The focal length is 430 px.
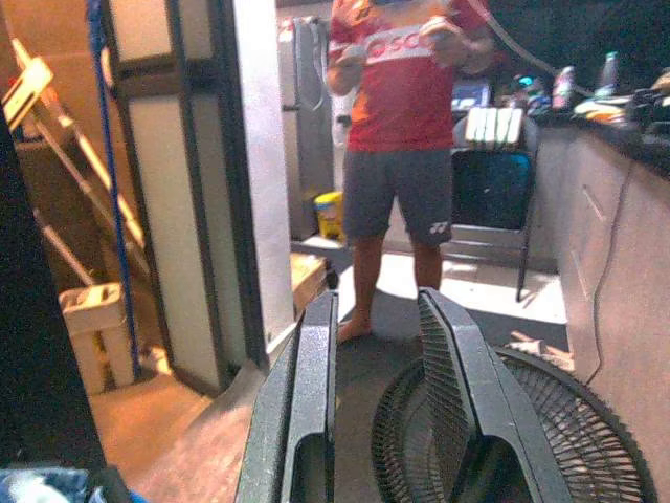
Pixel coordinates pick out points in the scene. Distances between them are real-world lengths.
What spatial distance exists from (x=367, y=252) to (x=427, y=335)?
4.449 feet

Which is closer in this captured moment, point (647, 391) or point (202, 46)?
point (647, 391)

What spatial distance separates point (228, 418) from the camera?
1.198m

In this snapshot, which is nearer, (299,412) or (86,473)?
(299,412)

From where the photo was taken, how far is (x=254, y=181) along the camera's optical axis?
1220 millimetres

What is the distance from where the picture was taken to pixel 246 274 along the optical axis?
1257mm

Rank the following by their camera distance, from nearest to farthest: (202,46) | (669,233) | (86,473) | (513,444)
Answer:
(513,444), (86,473), (669,233), (202,46)

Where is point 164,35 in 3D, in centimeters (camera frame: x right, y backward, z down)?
(-41.6, -101.9, -51.1)

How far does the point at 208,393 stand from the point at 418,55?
1.165 m

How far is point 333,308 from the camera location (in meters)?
0.094

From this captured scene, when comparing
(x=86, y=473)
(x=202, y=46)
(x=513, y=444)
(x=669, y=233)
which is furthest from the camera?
(x=202, y=46)

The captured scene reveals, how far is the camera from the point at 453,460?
0.075 m

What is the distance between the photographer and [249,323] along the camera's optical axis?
1311mm

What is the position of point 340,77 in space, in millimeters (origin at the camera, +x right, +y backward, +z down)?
(13, -1172, -469)

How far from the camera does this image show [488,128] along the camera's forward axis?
184.4cm

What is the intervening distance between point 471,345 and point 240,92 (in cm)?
114.7

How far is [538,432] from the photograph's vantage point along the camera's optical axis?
2.71 inches

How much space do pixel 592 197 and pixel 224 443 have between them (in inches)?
51.84

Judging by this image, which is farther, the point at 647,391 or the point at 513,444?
the point at 647,391

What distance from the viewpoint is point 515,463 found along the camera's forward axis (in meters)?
0.066

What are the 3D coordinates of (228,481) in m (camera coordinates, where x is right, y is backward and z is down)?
(-0.261, -1.021, 0.572)

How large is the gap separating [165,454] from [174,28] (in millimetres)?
1054

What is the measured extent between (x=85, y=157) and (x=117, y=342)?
589mm
